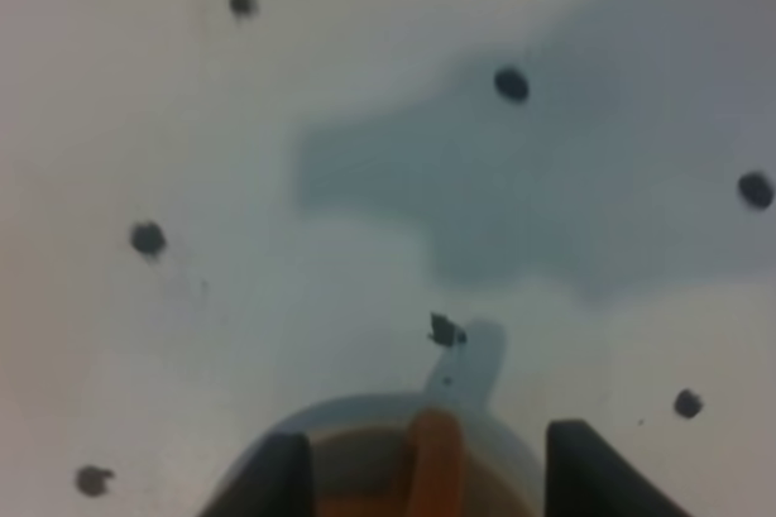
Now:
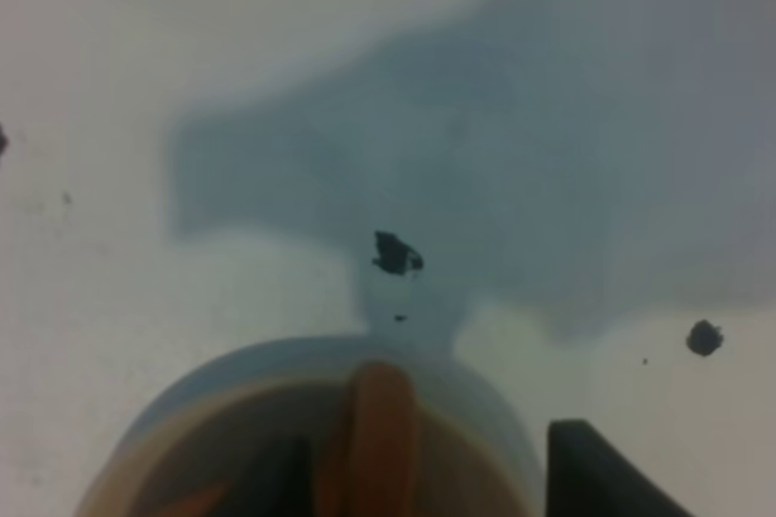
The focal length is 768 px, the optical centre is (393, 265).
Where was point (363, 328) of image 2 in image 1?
[419, 387]
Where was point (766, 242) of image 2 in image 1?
[732, 327]
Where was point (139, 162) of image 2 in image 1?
[259, 258]
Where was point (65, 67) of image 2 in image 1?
[212, 190]
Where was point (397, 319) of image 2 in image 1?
[446, 381]
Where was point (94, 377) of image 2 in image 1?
[212, 421]
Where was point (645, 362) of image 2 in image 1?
[641, 422]
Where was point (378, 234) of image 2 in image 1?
[432, 315]
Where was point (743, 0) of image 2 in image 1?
[704, 149]
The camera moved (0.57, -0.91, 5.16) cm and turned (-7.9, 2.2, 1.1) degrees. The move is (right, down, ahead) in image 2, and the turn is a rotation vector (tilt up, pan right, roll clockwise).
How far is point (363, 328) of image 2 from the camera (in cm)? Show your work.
Same point in image 1: (419, 387)
Lens distortion: small
Corrected for the turn = (419, 387) rotated by (7.9, -2.2, -1.1) degrees = (391, 280)
Parallax in y = 280 − 328 = -48 px
Pixels from centre = 280 − 265 = 15 px
Depth = (focal length × move down − pixels from centre × move ahead) / parallax = (768 × (-0.91) − 15 × 5.16) / (-48) = (-698.88 − 77.4) / (-48) = -776.28 / (-48) = 16.2 cm
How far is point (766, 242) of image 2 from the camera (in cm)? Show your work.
Same point in image 1: (732, 327)
Lens distortion: small
Corrected for the turn = (732, 327) rotated by (7.9, -2.2, -1.1) degrees = (697, 215)
Parallax in x = 697 − 766 = -69 px
Pixels from centre = 697 − 393 = 304 px
Depth = (focal length × move right − pixels from centre × move ahead) / parallax = (768 × 0.57 − 304 × 5.16) / (-69) = (437.76 − 1568.64) / (-69) = -1130.88 / (-69) = 16.4 cm
